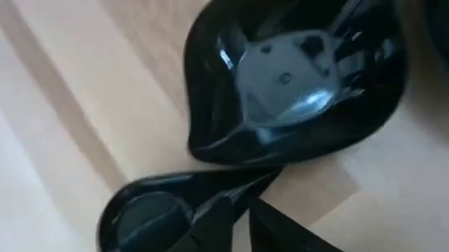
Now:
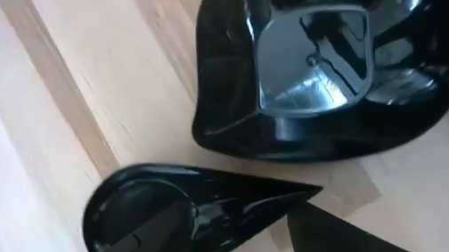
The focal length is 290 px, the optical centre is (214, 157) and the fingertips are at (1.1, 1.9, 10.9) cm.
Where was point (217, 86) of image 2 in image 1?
[205, 109]
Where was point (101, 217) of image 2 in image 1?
[114, 230]
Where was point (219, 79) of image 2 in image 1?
[206, 103]
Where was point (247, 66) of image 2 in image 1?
[227, 90]
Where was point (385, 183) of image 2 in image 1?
[362, 175]
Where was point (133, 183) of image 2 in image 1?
[136, 199]
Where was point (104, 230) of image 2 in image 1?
[118, 240]
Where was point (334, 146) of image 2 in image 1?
[312, 146]
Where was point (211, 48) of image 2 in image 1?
[196, 78]
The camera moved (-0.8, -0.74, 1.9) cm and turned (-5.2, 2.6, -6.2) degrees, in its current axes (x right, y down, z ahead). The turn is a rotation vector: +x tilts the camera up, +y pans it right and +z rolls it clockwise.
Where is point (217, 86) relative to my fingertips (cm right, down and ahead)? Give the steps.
Match in image 1: (205, 109)
Lens distortion: small
With the camera's turn undone = (205, 109) rotated by (5.2, -2.6, 6.2) degrees = (198, 80)
Parallax in x = 198 − 217 = -19 px
Pixels from centre = 198 − 214 = -16 px
Depth = (focal length × move right − pixels from centre × move ahead) / parallax = (290 × (-0.8) − (-16) × 1.9) / (-19) = (-232 − (-30.4)) / (-19) = -201.6 / (-19) = 10.6 cm
Right of the camera = (x − centre x) × depth / focal length = (217 − 214) × 10.6 / 290 = 0.1 cm
Down from the camera = (y − centre y) × depth / focal length = (86 − 157) × 10.6 / 290 = -2.6 cm
From the fingertips = (right, down, depth) − fingertips = (0.1, -2.6, 10.6) − (1.1, 1.9, 10.9) = (-1.0, -4.5, -0.3) cm
Between the fingers? no
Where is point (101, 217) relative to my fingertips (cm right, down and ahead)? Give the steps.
Match in image 1: (114, 230)
Lens distortion: small
With the camera's turn undone = (114, 230) rotated by (5.2, -2.6, 6.2) degrees = (95, 192)
Parallax in y = 192 − 217 = -25 px
Pixels from centre = 192 − 157 = 35 px
Depth = (focal length × move down − pixels from centre × move ahead) / parallax = (290 × (-0.74) − 35 × 1.9) / (-25) = (-214.6 − 66.5) / (-25) = -281.1 / (-25) = 11.2 cm
Right of the camera = (x − centre x) × depth / focal length = (101 − 214) × 11.2 / 290 = -4.4 cm
Down from the camera = (y − centre y) × depth / focal length = (217 − 157) × 11.2 / 290 = 2.3 cm
From the fingertips = (right, down, depth) − fingertips = (-4.4, 2.3, 11.2) − (1.1, 1.9, 10.9) = (-5.5, 0.4, 0.3) cm
Between the fingers? no
